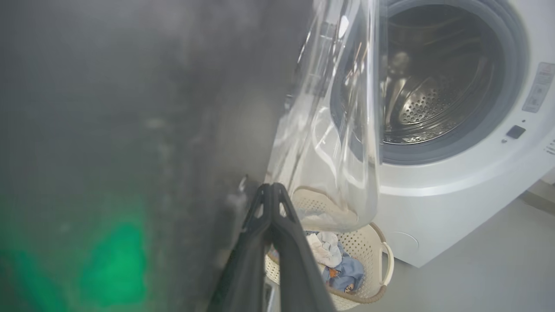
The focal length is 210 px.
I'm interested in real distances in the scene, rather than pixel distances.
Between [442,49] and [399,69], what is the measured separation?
0.07 meters

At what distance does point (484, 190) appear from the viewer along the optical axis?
1.326 feet

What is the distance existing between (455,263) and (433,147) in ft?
1.57

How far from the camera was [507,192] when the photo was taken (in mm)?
389

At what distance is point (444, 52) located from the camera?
0.36m

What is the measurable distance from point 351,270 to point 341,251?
0.06 m

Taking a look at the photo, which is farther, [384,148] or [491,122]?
[384,148]

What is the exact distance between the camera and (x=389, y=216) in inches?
20.60

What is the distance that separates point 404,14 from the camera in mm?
332

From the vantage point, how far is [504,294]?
0.58 meters

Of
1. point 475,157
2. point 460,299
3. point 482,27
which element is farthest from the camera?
point 460,299

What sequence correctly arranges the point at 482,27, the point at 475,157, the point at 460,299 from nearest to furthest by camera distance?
the point at 482,27 < the point at 475,157 < the point at 460,299

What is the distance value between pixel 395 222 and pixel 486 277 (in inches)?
16.73

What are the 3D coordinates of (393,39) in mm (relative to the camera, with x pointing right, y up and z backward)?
(210, 199, -371)

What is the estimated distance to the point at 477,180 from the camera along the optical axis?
404 mm

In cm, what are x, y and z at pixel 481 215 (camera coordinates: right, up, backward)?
(43.4, -13.3, -43.1)

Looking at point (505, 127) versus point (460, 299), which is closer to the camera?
point (505, 127)

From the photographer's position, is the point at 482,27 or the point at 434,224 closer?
the point at 482,27

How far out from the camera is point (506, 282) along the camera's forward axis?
2.029 feet

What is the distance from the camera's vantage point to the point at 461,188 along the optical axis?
42.1cm

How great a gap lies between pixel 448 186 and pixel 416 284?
0.31 metres

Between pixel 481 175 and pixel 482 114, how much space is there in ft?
0.41

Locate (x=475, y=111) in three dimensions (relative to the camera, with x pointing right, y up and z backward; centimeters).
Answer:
(36.0, 7.2, -37.0)
